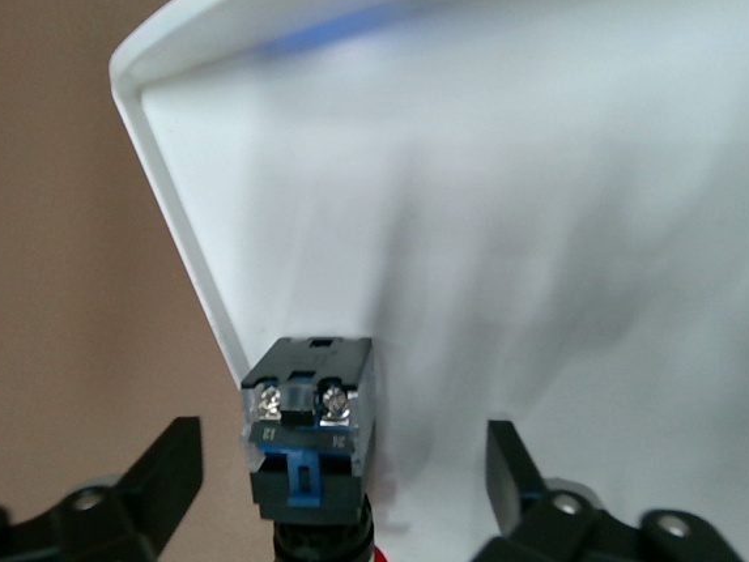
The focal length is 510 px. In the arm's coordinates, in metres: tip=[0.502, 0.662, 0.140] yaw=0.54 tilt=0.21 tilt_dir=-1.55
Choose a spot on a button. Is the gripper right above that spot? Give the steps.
Button: pixel (311, 438)
Where the gripper would land: (349, 434)
Gap right in the picture ≈ -0.004 m
Gap up in the picture ≈ 0.020 m
Picture right, in the arm's axes = (cos(yaw), sin(yaw)) = (cos(0.54), sin(0.54)) = (0.858, 0.514)
Picture up, in the arm's axes = (-sin(yaw), cos(yaw)) = (-0.514, 0.858)
Move = gap right × picture right + gap up × picture up = -0.004 × (0.858, 0.514) + 0.020 × (-0.514, 0.858) = (-0.014, 0.015) m
Goal = tip + move = (0.502, 0.662) + (-0.014, 0.015) = (0.488, 0.677) m
Length of the move = √((-0.014)² + 0.015²) = 0.021 m
Lined up (within 0.02 m)? 0.021 ≥ 0.02, so no
